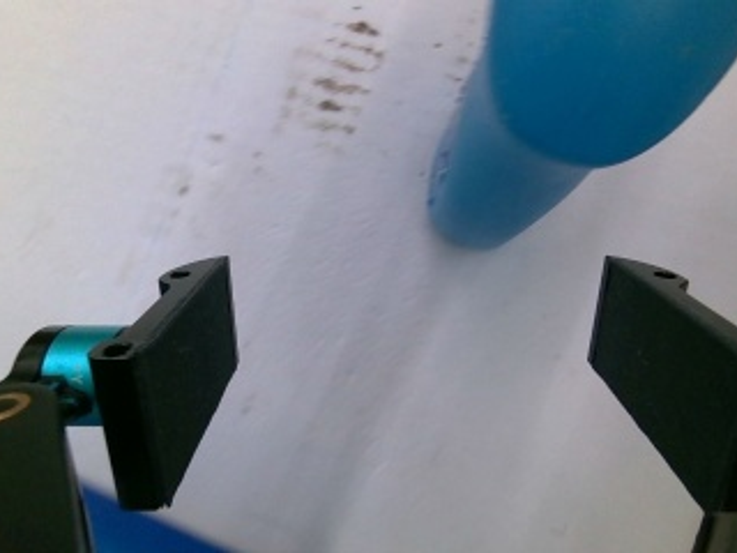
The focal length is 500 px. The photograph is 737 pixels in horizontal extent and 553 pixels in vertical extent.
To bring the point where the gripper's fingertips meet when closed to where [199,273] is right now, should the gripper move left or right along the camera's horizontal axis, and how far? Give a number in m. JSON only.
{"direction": "left", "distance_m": 0.044}

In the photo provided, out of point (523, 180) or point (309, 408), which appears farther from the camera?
point (309, 408)

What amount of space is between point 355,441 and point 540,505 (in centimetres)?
9.3

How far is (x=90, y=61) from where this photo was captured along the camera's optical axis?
264 millimetres

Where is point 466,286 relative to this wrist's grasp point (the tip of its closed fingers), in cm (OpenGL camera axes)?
(3.8, 0.2, -13.3)

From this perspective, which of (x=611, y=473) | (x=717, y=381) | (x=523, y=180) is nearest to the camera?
(x=717, y=381)

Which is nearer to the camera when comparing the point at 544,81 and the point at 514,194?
the point at 544,81

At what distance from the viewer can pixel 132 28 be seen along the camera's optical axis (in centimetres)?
26.5

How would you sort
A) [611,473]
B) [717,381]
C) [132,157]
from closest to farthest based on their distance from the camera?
1. [717,381]
2. [611,473]
3. [132,157]

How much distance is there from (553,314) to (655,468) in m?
0.09

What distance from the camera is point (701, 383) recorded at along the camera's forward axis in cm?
7.6

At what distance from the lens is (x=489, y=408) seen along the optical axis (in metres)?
0.24

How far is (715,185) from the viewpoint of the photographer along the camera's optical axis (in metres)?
0.25

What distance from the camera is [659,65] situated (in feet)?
0.30

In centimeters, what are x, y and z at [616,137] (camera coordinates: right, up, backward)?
(5.1, 2.9, -10.3)

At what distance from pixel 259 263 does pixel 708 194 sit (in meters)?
0.23

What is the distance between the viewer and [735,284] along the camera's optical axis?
0.24 meters

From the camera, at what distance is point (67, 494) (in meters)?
0.05

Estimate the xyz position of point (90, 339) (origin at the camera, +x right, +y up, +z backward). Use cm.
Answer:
(-4.4, -1.0, -7.9)

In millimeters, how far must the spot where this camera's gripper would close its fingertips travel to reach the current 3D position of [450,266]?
138

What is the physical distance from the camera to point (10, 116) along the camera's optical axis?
0.26 meters

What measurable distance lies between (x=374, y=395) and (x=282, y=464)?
5.6 centimetres

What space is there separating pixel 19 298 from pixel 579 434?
0.29 meters

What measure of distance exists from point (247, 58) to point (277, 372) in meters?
0.16

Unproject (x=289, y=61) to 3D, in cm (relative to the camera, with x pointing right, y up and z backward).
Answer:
(-4.1, 11.2, -26.0)

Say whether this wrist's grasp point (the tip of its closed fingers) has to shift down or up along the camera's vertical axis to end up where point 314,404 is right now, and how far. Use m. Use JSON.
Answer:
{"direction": "down", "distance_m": 0.055}
